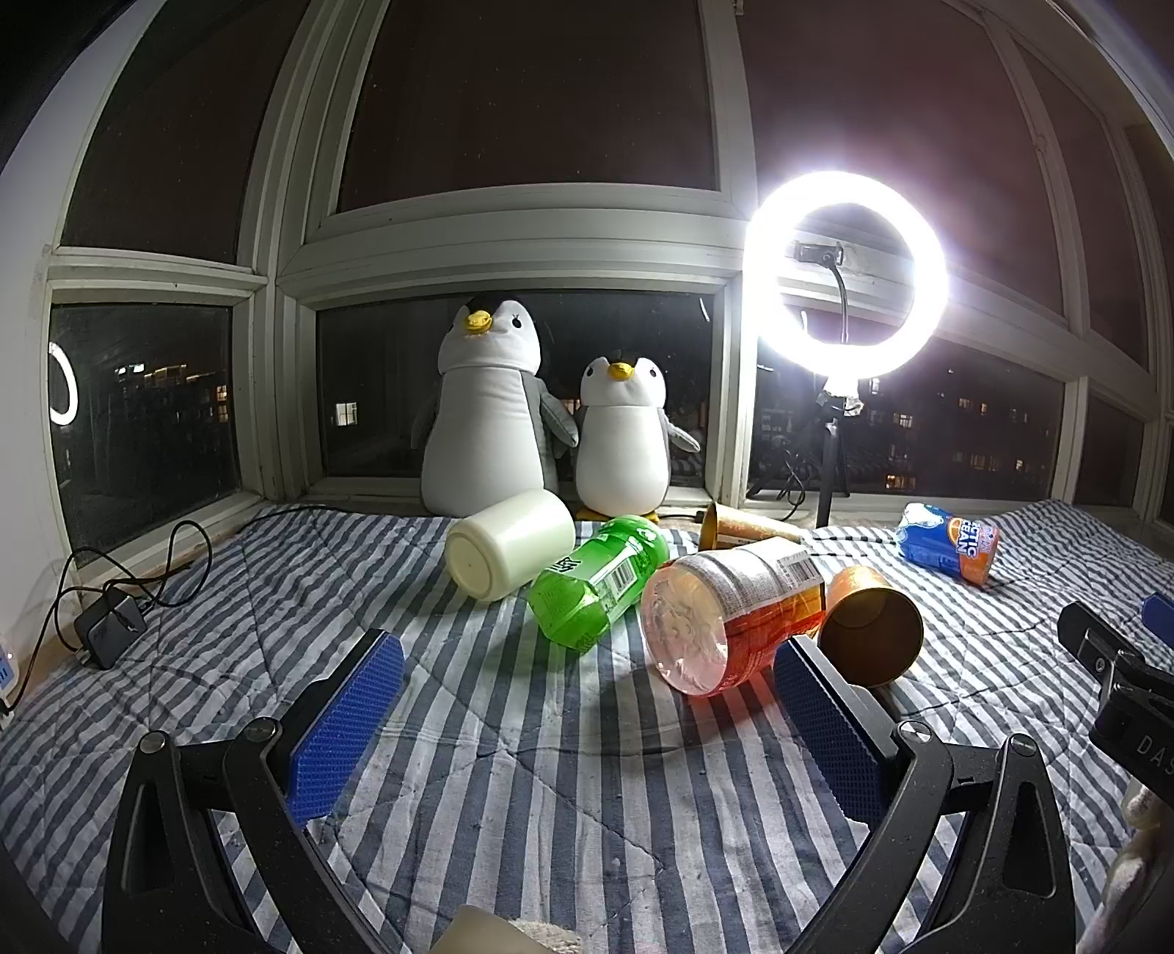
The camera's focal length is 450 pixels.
If you're looking at the gold paper cup @ (870, 624) in the image and want to look at the cream cup @ (507, 541) next, which way do you shift your gaze, left or right? Left
After a pan to centre the gold paper cup @ (870, 624) that goes twice as far as needed, on which side of centre does the gold paper cup @ (870, 624) end up, left or right? Left
